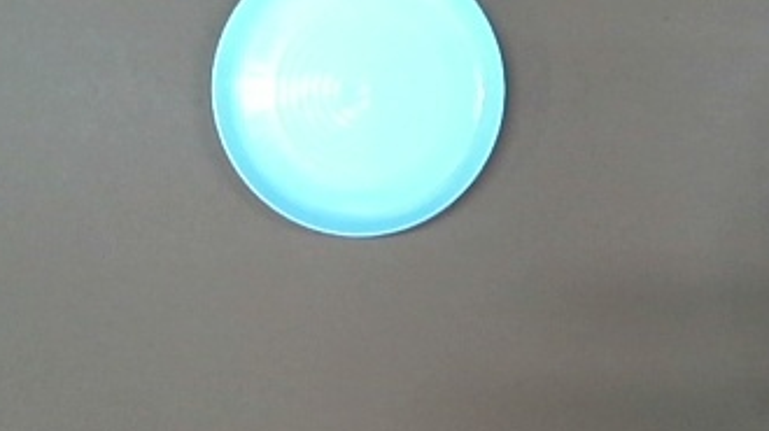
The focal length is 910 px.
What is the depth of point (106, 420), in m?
0.603
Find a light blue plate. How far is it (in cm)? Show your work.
Pixel: (360, 64)
Opposite edges: (213, 89), (504, 89)
Size in the image = 504 - 213 = 291 px
True size ≈ 18.5 cm
Depth = focal length × true size / size in the image = 910 × 18.5 / 291 = 57.9 cm
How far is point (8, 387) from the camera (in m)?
0.600
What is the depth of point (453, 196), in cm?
58.4
